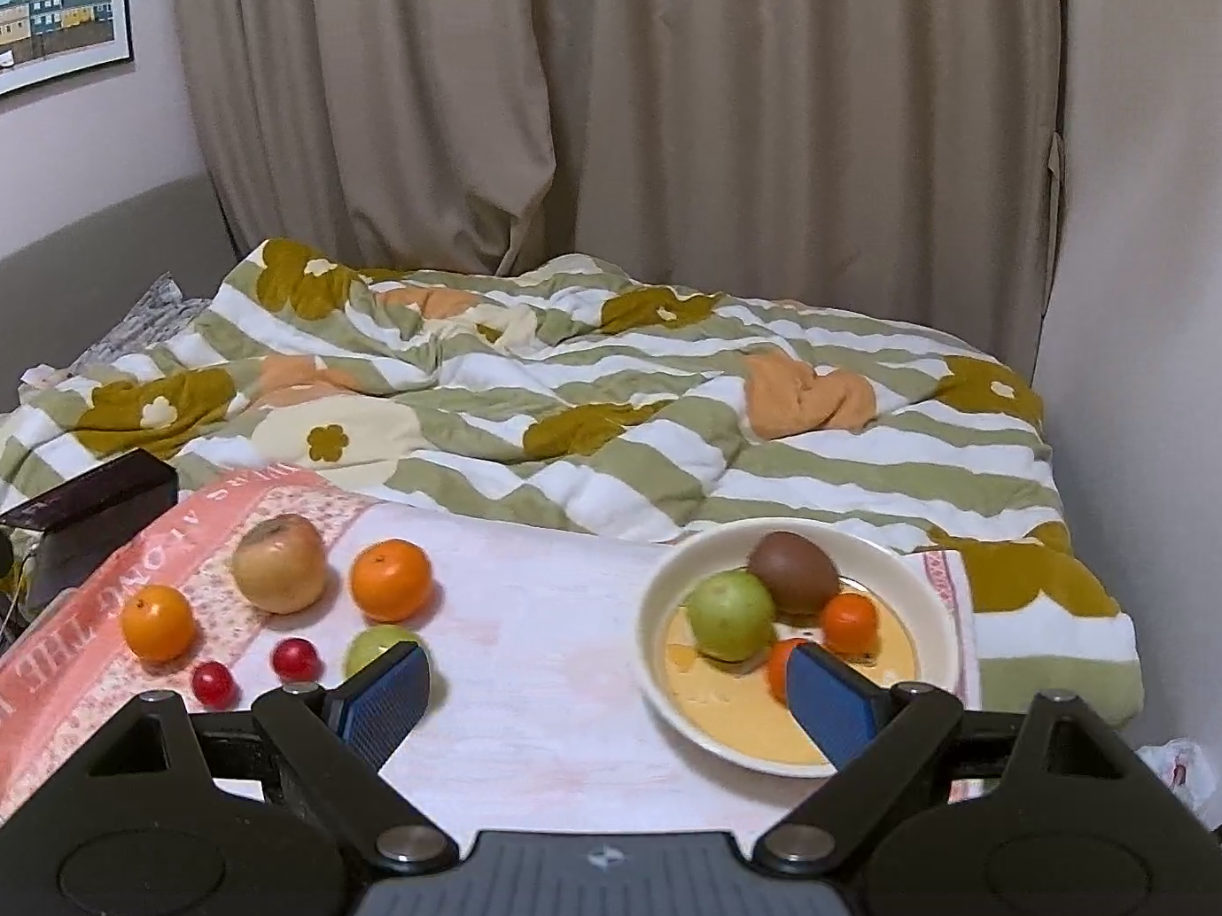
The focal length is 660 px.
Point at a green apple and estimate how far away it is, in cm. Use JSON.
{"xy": [729, 611], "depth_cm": 36.8}
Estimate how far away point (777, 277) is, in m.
1.429
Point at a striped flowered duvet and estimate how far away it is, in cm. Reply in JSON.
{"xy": [595, 395], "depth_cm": 102.2}
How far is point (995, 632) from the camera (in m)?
0.508
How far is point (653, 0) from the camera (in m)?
1.117
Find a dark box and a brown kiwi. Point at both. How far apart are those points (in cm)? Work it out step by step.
Dark box: at (89, 517), depth ~ 85.5 cm
Brown kiwi: at (794, 572), depth ~ 39.9 cm
Difference across the image ~ 97.0 cm
Depth difference = 85.5 - 39.9 = 45.6 cm
Distance = sqrt(difference across the image**2 + depth difference**2) = sqrt(97.0**2 + 45.6**2) = 107.2 cm
